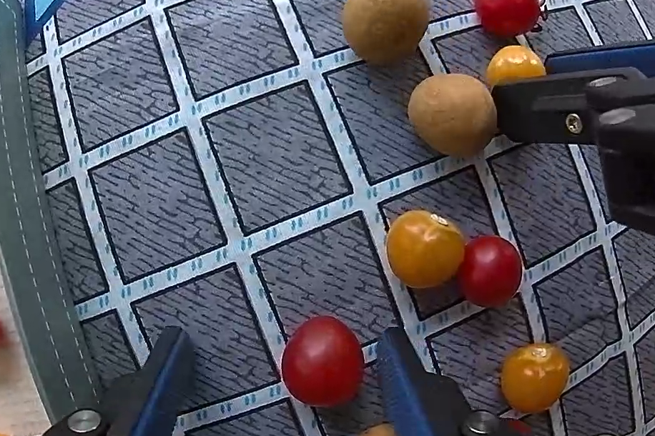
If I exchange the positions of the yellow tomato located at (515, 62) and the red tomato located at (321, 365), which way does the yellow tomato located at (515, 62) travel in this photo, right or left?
Left

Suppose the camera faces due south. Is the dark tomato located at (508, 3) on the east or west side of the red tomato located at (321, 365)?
West

